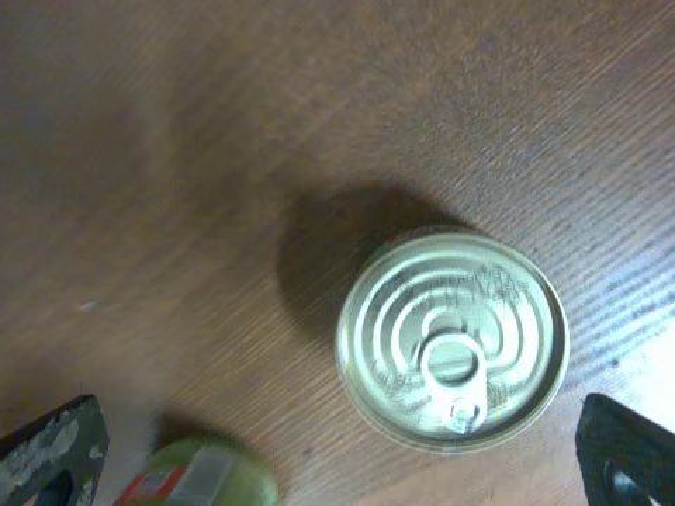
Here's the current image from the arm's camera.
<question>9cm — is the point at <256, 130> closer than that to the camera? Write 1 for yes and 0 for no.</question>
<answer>0</answer>
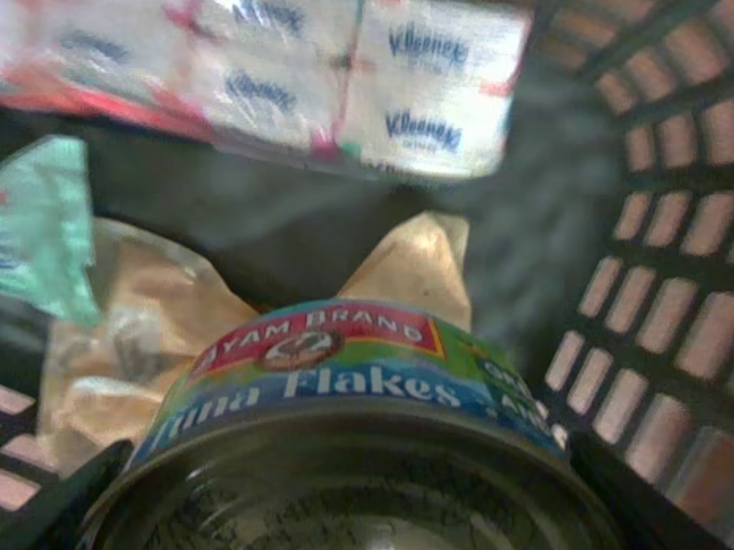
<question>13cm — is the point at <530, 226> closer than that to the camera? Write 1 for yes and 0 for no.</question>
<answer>0</answer>
